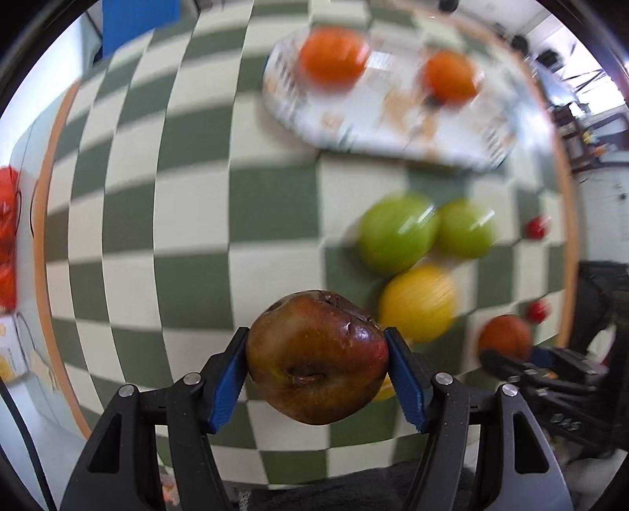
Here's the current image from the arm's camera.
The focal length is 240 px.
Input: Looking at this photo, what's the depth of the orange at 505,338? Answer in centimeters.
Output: around 14.2 cm
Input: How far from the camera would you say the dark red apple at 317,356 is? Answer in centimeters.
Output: around 8.5 cm
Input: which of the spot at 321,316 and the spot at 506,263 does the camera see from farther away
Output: the spot at 506,263
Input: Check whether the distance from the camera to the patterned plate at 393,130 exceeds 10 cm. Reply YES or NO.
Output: YES
